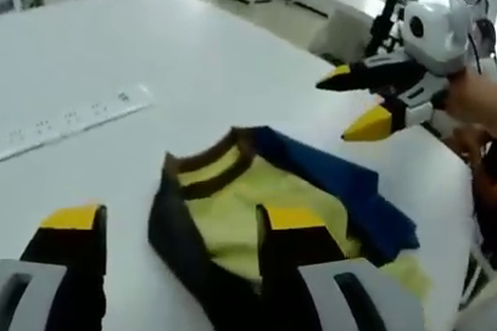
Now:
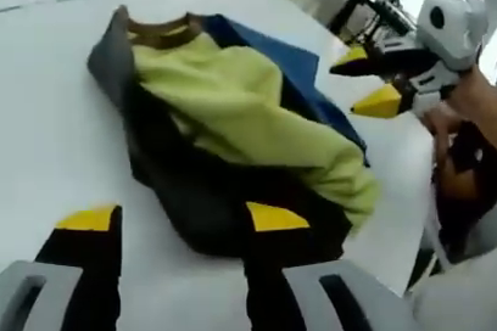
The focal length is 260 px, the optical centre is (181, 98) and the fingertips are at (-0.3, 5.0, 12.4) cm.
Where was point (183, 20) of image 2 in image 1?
[230, 138]
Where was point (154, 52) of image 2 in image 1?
[209, 199]
